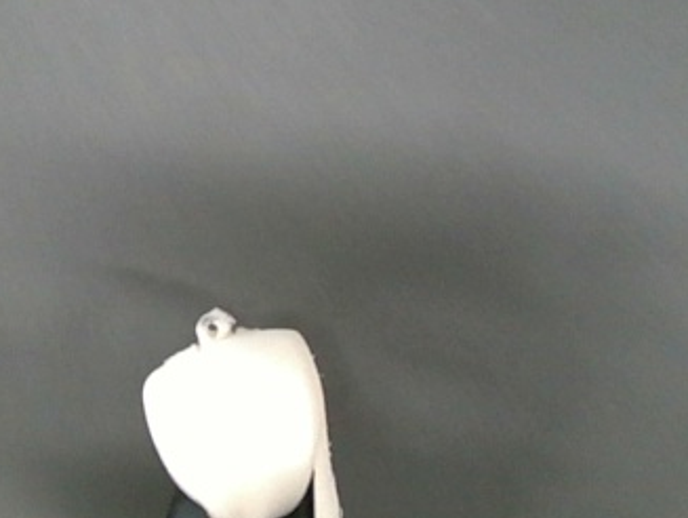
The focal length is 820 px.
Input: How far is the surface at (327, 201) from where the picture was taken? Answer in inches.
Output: about 6.9 in
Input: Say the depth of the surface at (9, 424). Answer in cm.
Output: about 18.3 cm
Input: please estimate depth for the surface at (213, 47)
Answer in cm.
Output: about 16.6 cm
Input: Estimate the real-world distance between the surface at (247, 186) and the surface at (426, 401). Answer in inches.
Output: about 2.5 in
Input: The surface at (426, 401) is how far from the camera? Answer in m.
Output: about 0.188 m
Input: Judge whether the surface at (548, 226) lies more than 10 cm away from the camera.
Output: yes
